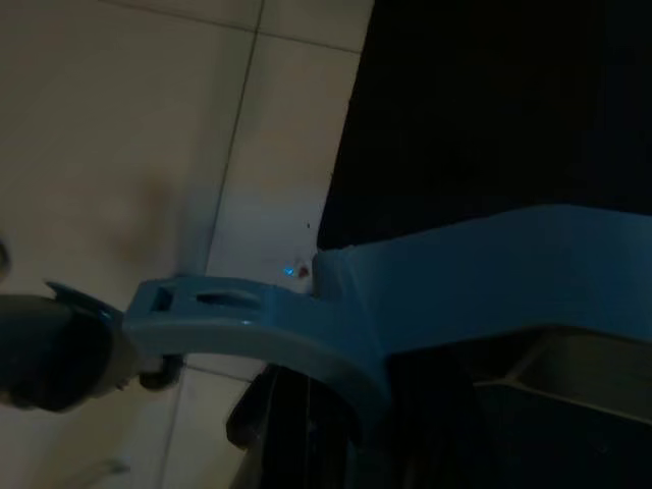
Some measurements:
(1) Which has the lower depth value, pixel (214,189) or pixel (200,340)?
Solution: Pixel (200,340).
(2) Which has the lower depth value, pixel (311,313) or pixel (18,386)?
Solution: Pixel (311,313).
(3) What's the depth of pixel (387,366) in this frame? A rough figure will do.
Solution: It's roughly 7 cm from the lens.
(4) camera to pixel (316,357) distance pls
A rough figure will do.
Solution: About 6 cm.
